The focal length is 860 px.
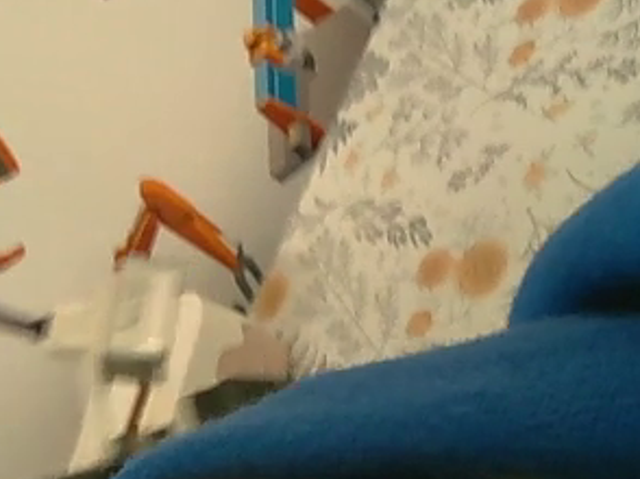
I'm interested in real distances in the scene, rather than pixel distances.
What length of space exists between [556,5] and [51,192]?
41.6 cm

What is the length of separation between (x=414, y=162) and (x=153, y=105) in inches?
9.56

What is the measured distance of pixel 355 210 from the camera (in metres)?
0.67

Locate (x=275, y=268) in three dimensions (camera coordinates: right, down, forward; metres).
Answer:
(-0.038, 0.024, 0.722)

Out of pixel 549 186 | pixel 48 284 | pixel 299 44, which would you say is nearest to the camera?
pixel 549 186

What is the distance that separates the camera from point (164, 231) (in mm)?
754

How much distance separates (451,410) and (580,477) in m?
0.01

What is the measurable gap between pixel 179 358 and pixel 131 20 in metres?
0.30

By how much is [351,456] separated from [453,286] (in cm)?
49.3

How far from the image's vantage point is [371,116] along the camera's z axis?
0.71m

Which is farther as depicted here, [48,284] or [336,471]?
[48,284]

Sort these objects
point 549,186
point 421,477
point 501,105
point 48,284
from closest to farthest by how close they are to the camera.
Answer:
point 421,477
point 549,186
point 501,105
point 48,284

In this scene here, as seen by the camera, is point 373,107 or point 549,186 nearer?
point 549,186

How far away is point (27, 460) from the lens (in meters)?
0.70

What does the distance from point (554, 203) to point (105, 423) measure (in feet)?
1.18

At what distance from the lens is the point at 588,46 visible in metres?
0.55

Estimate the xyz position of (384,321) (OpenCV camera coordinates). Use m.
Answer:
(0.043, 0.054, 0.591)

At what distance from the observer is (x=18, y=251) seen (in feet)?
2.24

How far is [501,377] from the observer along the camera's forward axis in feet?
0.23

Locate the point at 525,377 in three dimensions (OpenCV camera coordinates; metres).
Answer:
(0.016, 0.011, 0.069)

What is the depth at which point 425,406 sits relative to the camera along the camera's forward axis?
6.9cm

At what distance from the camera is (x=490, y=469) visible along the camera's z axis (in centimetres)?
6.8
